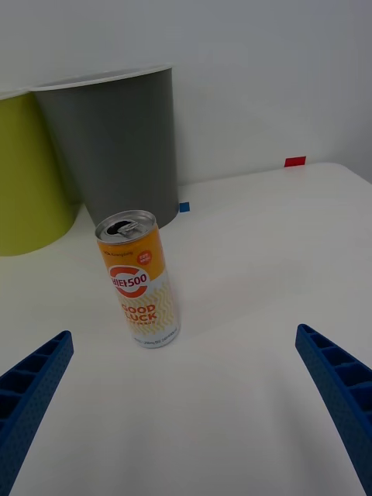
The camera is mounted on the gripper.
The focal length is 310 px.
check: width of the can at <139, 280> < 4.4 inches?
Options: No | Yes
Yes
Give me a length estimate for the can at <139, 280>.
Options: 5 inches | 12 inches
5 inches
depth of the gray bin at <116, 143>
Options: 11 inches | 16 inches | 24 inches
16 inches
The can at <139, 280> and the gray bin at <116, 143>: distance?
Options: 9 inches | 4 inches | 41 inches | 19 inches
9 inches
